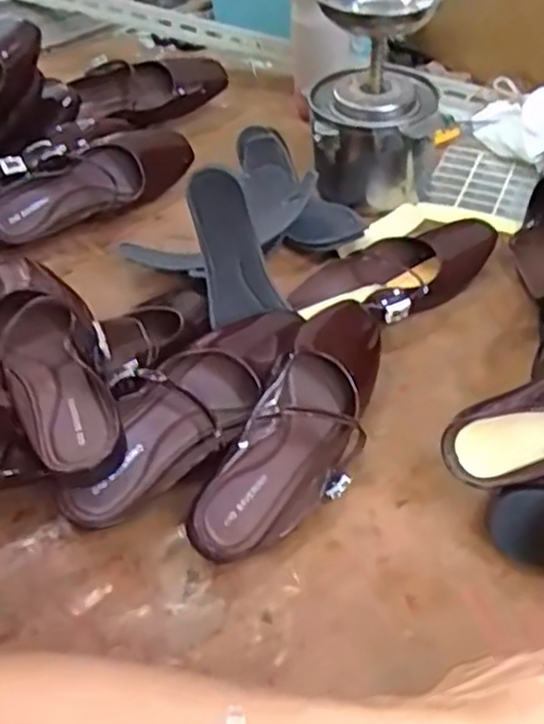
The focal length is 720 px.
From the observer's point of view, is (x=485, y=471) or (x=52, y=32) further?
(x=52, y=32)

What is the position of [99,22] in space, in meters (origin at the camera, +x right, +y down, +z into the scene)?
(-0.265, -0.531, 1.156)

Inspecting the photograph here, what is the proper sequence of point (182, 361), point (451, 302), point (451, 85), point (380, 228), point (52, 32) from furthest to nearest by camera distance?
point (52, 32) > point (451, 85) > point (380, 228) > point (451, 302) > point (182, 361)

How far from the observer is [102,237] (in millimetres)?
829

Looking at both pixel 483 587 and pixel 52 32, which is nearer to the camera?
pixel 483 587

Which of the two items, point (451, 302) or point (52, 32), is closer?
point (451, 302)

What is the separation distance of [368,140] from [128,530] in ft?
1.51

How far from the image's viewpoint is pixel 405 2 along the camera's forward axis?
0.72m

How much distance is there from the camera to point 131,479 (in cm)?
55.9

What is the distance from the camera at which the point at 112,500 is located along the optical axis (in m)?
0.55

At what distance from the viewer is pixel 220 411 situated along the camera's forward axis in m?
0.61

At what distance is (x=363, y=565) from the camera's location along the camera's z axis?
19.88 inches

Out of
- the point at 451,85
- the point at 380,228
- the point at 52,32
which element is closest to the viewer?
the point at 380,228

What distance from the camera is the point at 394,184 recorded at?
803 mm

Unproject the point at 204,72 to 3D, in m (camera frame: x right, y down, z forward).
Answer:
(-0.088, -0.394, 0.994)

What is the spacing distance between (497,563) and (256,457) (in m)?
0.19

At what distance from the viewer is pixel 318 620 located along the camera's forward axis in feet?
1.59

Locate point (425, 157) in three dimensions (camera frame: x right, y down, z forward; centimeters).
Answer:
(19.5, -25.6, 89.4)

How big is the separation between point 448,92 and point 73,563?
30.34 inches

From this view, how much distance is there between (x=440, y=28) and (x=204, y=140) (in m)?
0.43

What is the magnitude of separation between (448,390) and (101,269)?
1.356ft

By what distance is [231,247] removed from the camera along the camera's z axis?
629 mm

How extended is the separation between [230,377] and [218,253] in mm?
109
